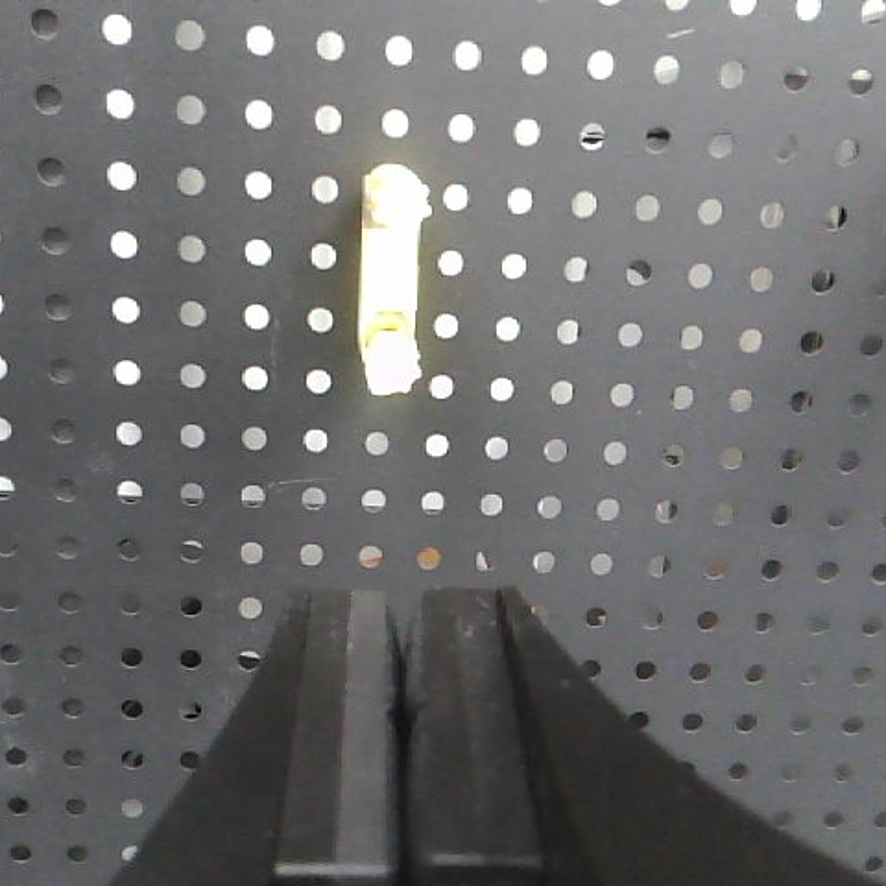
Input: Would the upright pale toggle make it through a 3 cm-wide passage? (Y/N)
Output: Y
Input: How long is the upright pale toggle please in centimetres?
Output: 5.6
